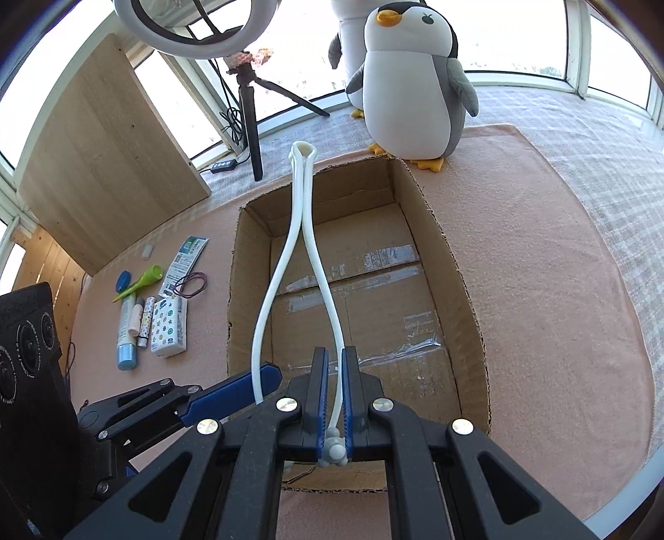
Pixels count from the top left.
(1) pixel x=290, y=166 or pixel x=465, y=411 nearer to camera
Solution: pixel x=465, y=411
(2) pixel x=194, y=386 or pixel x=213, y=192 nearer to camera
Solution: pixel x=194, y=386
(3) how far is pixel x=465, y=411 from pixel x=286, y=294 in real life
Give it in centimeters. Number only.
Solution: 19.6
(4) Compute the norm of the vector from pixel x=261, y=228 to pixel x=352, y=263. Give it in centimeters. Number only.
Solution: 11.3
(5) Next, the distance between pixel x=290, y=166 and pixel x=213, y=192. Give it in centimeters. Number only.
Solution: 16.3
